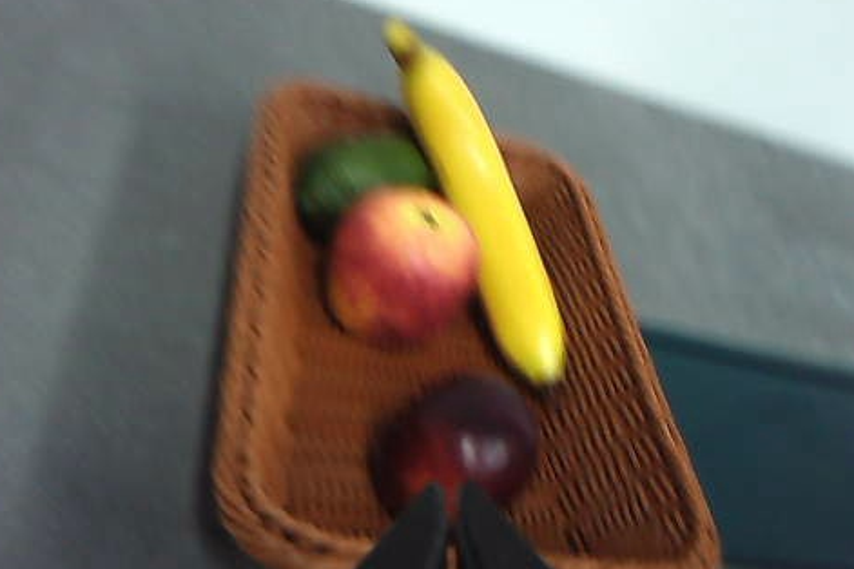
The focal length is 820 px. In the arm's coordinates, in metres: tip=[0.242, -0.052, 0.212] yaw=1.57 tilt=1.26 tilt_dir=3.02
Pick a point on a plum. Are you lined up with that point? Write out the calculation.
Plum: at (461, 441)
Going straight down, the gripper lands: below the image
Error right in the image ≈ 0.050 m
Error up in the image ≈ 0.130 m
Image right, in the arm's axes = (cos(yaw), sin(yaw)) = (cos(1.57), sin(1.57)) = (0.001, 1.000)
Image up, in the arm's axes = (-sin(yaw), cos(yaw)) = (-1.000, 0.001)
Move = error right * image right + error up * image up = 0.050 * (0.001, 1.000) + 0.130 * (-1.000, 0.001) = (-0.130, 0.050) m
New position = tip + move = (0.242, -0.052) + (-0.130, 0.050) = (0.112, -0.002) m
Length of the move = sqrt((-0.130)^2 + 0.050^2) = 0.139 m
Lined up (within 0.02 m)? 0.139 >= 0.02, so no
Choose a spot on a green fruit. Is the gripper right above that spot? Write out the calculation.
Green fruit: at (361, 169)
Going straight down, the gripper lands: below the image
Error right in the image ≈ -0.006 m
Error up in the image ≈ 0.280 m
Image right, in the arm's axes = (cos(yaw), sin(yaw)) = (cos(1.57), sin(1.57)) = (0.001, 1.000)
Image up, in the arm's axes = (-sin(yaw), cos(yaw)) = (-1.000, 0.001)
Move = error right * image right + error up * image up = -0.006 * (0.001, 1.000) + 0.280 * (-1.000, 0.001) = (-0.280, -0.006) m
New position = tip + move = (0.242, -0.052) + (-0.280, -0.006) = (-0.038, -0.058) m
Length of the move = sqrt((-0.280)^2 + (-0.006)^2) = 0.280 m
Lined up (within 0.02 m)? 0.280 >= 0.02, so no
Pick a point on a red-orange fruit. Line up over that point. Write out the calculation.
Red-orange fruit: at (399, 261)
Going straight down, the gripper lands: below the image
Error right in the image ≈ 0.017 m
Error up in the image ≈ 0.212 m
Image right, in the arm's axes = (cos(yaw), sin(yaw)) = (cos(1.57), sin(1.57)) = (0.001, 1.000)
Image up, in the arm's axes = (-sin(yaw), cos(yaw)) = (-1.000, 0.001)
Move = error right * image right + error up * image up = 0.017 * (0.001, 1.000) + 0.212 * (-1.000, 0.001) = (-0.212, 0.017) m
New position = tip + move = (0.242, -0.052) + (-0.212, 0.017) = (0.030, -0.035) m
Length of the move = sqrt((-0.212)^2 + 0.017^2) = 0.213 m
Lined up to begin with (within 0.02 m)? 0.213 >= 0.02, so no
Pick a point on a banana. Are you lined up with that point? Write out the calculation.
Banana: at (479, 200)
Going straight down, the gripper lands: below the image
Error right in the image ≈ 0.056 m
Error up in the image ≈ 0.285 m
Image right, in the arm's axes = (cos(yaw), sin(yaw)) = (cos(1.57), sin(1.57)) = (0.001, 1.000)
Image up, in the arm's axes = (-sin(yaw), cos(yaw)) = (-1.000, 0.001)
Move = error right * image right + error up * image up = 0.056 * (0.001, 1.000) + 0.285 * (-1.000, 0.001) = (-0.285, 0.056) m
New position = tip + move = (0.242, -0.052) + (-0.285, 0.056) = (-0.043, 0.004) m
Length of the move = sqrt((-0.285)^2 + 0.056^2) = 0.290 m
Lined up (within 0.02 m)? 0.290 >= 0.02, so no
